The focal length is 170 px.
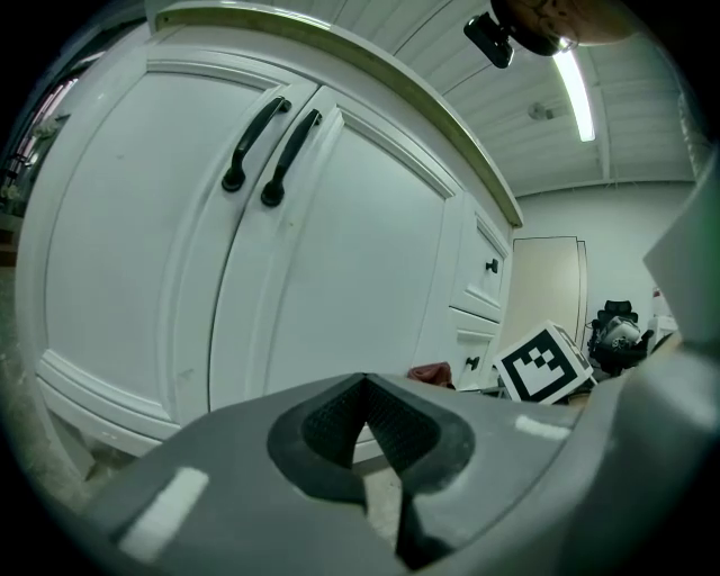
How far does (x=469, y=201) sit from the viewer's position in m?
0.275

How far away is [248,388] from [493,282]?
19.40 inches

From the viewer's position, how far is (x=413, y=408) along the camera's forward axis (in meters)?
0.066

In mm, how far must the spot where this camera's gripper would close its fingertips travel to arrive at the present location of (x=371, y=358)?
87

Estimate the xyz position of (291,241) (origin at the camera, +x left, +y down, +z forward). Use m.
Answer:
(0.061, -0.042, 0.140)

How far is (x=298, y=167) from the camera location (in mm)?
134

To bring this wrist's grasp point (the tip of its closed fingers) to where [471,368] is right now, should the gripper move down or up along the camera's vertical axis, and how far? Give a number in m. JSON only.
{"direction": "down", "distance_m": 0.116}

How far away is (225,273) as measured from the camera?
11.5 centimetres

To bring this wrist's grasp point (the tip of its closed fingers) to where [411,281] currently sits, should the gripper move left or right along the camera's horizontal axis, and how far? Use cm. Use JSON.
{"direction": "right", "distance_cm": 5.7}

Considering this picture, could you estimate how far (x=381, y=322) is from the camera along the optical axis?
19.6 cm

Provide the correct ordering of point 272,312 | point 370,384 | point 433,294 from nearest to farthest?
point 370,384 < point 272,312 < point 433,294

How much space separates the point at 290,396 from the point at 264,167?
179 millimetres

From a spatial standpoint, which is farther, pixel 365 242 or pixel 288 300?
pixel 365 242

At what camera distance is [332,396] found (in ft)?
0.253

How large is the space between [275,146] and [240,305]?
150 millimetres

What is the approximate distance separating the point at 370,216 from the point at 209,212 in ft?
0.508

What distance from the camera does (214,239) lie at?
10.9cm

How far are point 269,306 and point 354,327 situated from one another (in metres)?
0.089

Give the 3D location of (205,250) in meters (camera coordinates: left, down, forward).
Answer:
(0.125, -0.031, 0.106)

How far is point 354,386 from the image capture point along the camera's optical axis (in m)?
0.095

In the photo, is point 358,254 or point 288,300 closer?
point 288,300

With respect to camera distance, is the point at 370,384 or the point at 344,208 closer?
the point at 370,384

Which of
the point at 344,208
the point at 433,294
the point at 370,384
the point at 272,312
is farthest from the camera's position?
the point at 433,294

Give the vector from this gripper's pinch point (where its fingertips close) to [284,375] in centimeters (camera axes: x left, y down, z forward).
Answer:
(8.2, 2.9, 3.4)

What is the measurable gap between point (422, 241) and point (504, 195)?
36.0 cm

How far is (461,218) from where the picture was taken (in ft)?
0.865

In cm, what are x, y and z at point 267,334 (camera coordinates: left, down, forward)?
(8.2, 4.0, 13.5)
